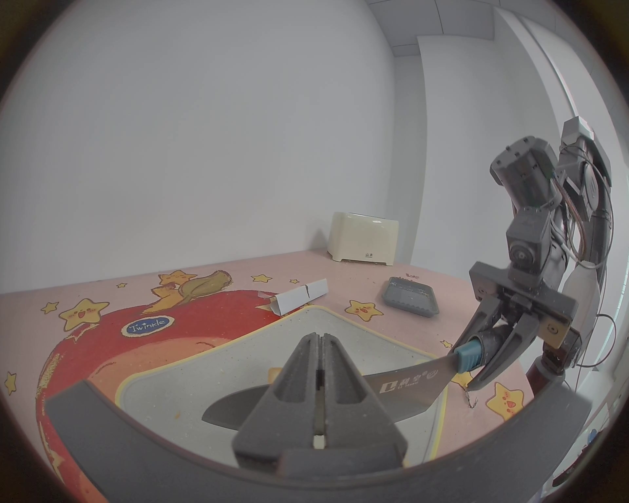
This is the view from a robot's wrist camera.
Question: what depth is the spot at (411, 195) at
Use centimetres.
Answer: 106.7

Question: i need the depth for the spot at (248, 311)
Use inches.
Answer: 8.6

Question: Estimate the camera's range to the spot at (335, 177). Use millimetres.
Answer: 675

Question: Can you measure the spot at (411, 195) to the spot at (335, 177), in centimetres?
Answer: 71.7

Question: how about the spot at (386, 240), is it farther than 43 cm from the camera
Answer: yes

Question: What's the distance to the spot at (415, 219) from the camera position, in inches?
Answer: 42.9

